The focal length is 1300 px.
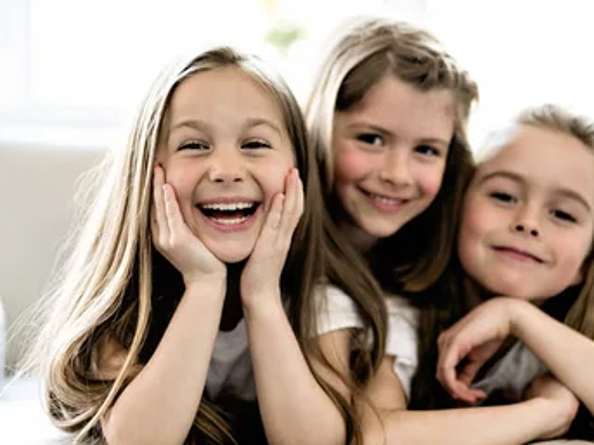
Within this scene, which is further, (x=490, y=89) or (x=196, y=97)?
(x=490, y=89)

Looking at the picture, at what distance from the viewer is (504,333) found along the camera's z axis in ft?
5.49

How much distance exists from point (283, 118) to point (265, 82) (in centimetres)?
5

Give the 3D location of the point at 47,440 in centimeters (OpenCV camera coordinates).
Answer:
(-29, 25, 151)

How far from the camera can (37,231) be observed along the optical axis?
2.34 meters

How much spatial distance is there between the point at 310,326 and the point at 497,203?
1.26ft

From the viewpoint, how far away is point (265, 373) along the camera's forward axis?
144 cm

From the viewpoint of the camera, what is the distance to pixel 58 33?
11.0 feet

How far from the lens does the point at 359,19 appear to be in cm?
188

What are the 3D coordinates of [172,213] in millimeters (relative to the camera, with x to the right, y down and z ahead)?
(-139, -10, 1461)

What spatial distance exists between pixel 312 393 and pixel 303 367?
0.10ft

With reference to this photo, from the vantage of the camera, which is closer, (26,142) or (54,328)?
(54,328)

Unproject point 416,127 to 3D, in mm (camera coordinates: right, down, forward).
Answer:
(162, -129, 1763)

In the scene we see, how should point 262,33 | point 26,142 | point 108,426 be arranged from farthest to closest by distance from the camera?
point 262,33 → point 26,142 → point 108,426

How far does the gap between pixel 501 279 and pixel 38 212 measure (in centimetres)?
95

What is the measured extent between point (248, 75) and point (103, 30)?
188 centimetres

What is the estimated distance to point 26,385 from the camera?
2.15 meters

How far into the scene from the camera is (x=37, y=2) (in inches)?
131

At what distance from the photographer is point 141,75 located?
3386 millimetres

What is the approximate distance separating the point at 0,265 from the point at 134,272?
83cm

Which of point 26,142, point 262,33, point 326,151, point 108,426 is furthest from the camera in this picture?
point 262,33

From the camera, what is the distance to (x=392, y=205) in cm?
178

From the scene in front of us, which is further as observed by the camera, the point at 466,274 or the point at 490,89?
the point at 490,89
